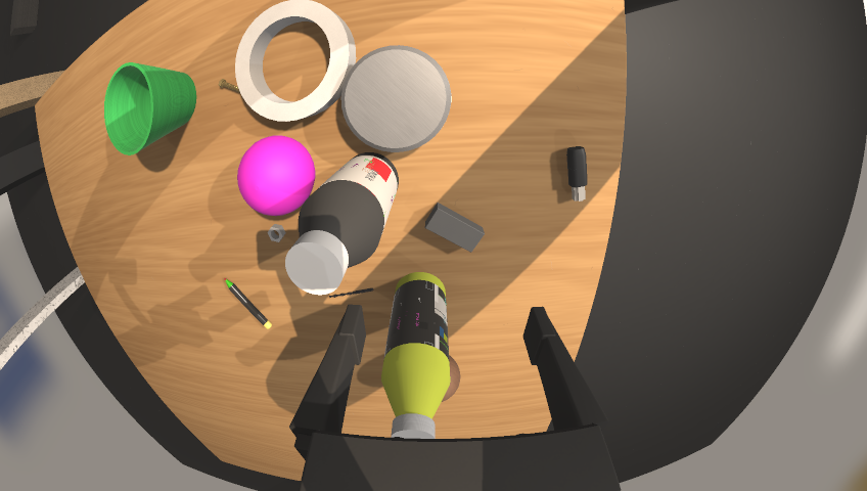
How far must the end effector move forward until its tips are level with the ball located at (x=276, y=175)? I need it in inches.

4.1

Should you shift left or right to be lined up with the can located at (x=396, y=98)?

left

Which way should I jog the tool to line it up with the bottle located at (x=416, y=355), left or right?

left

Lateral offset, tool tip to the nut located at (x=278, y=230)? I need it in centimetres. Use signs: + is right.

-16.3

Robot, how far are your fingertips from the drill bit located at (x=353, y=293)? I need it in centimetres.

21.4

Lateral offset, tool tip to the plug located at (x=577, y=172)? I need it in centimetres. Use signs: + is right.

+12.6

